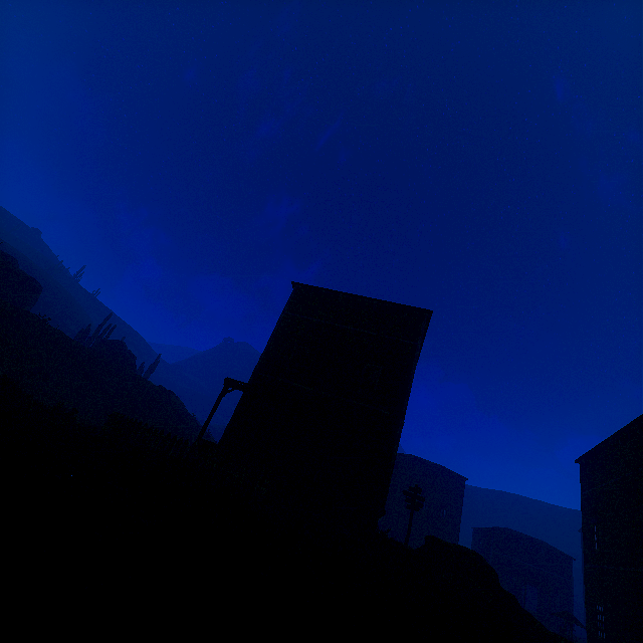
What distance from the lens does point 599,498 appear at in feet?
61.1

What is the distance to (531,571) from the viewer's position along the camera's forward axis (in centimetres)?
3488

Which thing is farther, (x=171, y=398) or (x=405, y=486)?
(x=405, y=486)

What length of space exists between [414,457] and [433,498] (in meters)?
4.72

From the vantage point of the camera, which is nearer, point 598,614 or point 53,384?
point 598,614

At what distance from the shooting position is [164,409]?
30.5m

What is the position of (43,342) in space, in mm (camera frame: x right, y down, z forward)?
(-20265, 1502, 23453)

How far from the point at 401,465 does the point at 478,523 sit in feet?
172

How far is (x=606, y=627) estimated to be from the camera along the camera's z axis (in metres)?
16.0

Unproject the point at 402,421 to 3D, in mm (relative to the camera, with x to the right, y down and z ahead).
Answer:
(3768, 4657, 14977)

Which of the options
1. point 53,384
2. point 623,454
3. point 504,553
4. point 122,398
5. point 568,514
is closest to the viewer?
point 623,454

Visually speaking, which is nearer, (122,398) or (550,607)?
(122,398)

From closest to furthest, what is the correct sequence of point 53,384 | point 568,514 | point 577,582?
point 53,384 < point 577,582 < point 568,514

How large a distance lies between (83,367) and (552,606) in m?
54.7

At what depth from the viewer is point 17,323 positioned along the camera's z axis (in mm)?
22812

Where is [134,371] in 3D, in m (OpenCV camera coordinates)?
(-21.71, 5.76, 37.25)

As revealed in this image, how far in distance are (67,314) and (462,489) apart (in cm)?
6423

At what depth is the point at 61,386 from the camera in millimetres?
23188

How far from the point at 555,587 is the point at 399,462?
63.8ft

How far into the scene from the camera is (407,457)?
129ft

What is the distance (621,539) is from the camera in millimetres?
15758

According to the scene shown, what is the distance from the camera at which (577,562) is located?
5716 centimetres

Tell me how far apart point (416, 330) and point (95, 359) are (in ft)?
92.3
